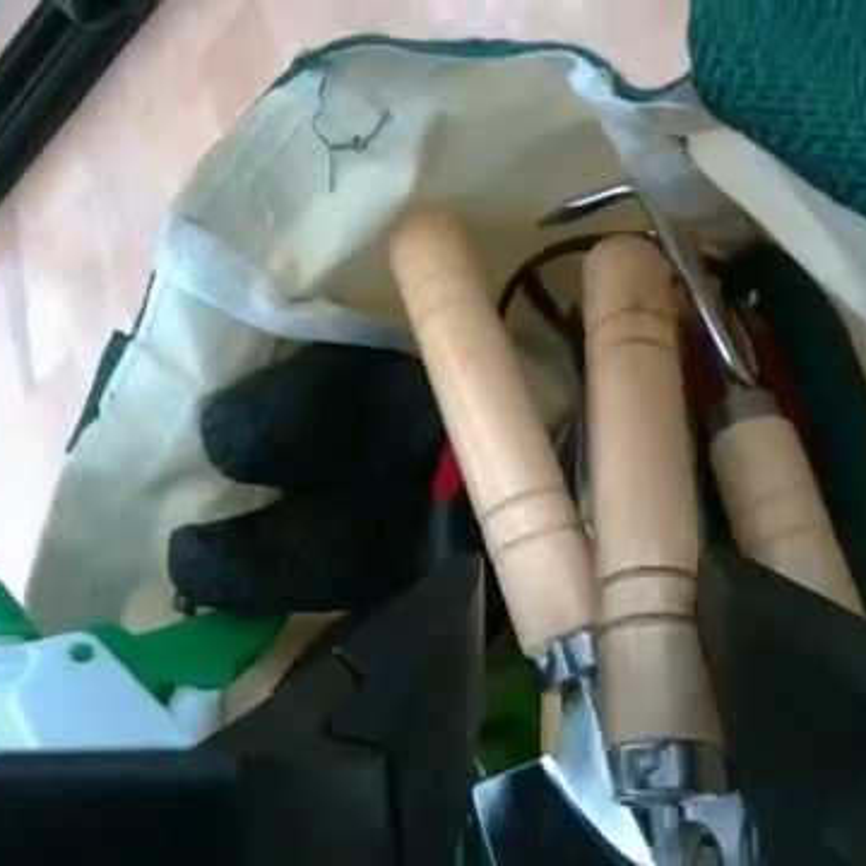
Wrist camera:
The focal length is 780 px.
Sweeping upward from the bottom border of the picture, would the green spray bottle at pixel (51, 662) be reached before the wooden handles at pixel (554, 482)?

yes

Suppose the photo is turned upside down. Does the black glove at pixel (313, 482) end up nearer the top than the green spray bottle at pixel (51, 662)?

no

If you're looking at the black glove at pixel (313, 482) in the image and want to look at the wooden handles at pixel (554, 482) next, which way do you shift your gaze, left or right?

right

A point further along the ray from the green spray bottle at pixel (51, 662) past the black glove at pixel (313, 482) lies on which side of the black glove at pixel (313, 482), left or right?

right

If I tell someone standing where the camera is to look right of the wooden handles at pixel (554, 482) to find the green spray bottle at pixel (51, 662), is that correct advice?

no

